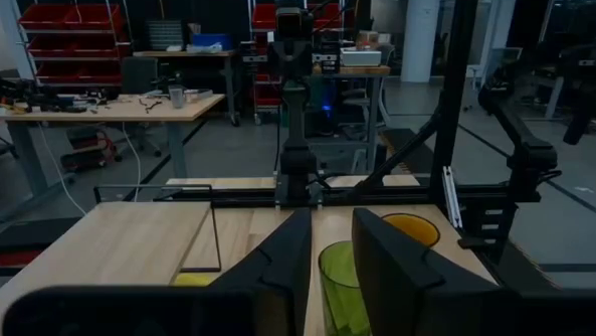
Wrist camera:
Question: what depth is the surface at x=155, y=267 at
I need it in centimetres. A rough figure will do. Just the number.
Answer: 42

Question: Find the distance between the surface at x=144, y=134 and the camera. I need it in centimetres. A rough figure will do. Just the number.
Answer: 361

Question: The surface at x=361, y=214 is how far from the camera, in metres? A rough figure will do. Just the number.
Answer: 0.10

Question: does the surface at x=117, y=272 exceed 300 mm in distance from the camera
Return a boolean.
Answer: True

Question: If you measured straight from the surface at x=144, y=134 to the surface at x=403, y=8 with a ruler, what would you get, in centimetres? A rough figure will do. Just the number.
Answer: 422

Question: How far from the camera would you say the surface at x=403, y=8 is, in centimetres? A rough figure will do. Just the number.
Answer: 504

